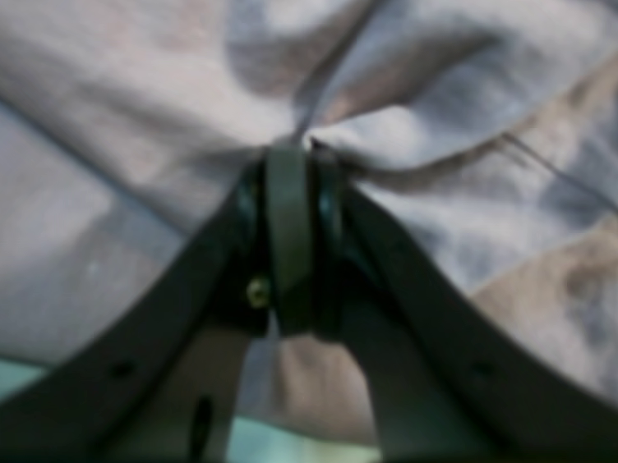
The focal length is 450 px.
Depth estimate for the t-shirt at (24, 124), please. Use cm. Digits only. 11.6
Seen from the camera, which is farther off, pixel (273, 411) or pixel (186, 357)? pixel (273, 411)
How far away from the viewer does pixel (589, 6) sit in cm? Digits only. 11.4
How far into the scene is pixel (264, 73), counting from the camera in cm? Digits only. 11.5
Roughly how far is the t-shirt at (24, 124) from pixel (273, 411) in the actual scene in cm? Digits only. 10.0
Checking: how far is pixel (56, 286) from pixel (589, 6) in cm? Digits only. 15.5
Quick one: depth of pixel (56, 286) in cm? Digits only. 11.5
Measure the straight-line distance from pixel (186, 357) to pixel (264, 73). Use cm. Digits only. 7.8
